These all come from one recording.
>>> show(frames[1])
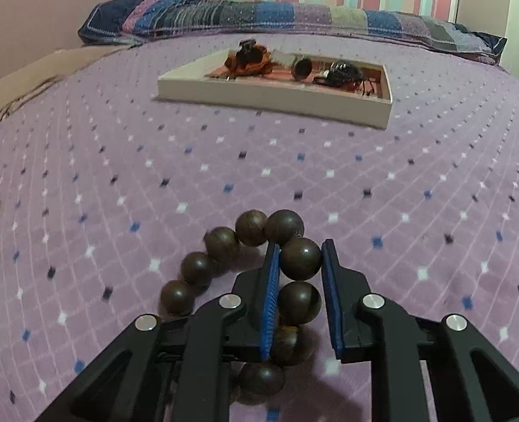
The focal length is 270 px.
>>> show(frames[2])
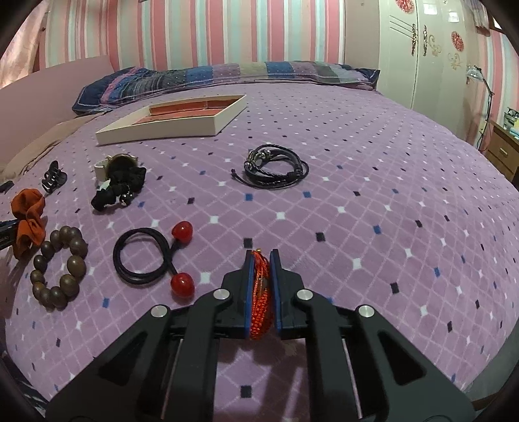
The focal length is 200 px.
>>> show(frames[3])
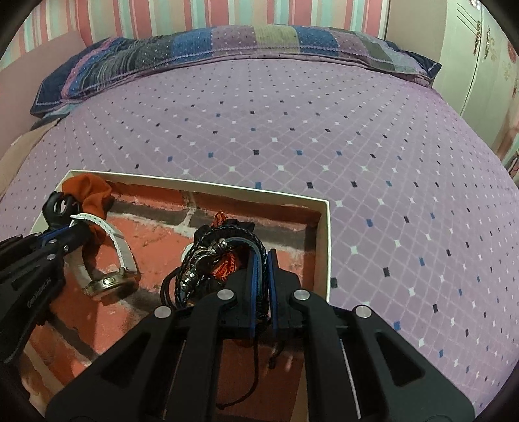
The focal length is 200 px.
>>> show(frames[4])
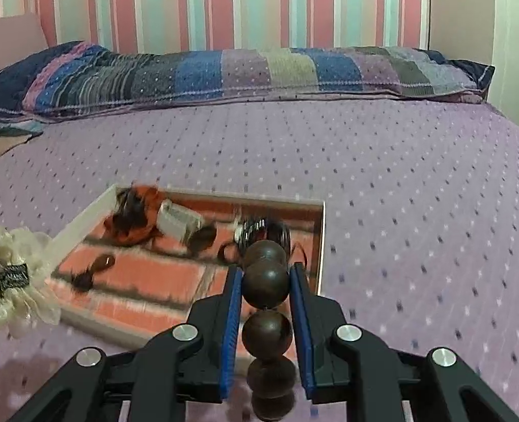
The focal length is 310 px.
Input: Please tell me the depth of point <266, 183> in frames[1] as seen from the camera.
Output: About 21.3 cm.
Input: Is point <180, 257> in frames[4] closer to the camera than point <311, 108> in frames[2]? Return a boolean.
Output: True
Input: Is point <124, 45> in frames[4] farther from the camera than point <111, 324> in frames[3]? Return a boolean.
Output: True
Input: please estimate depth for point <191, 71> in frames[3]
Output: About 51.4 cm.
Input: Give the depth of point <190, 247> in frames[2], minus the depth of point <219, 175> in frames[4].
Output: -40.7 cm.
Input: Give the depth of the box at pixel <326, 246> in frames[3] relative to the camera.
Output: About 12.7 cm.
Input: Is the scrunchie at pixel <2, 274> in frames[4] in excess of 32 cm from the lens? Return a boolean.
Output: False
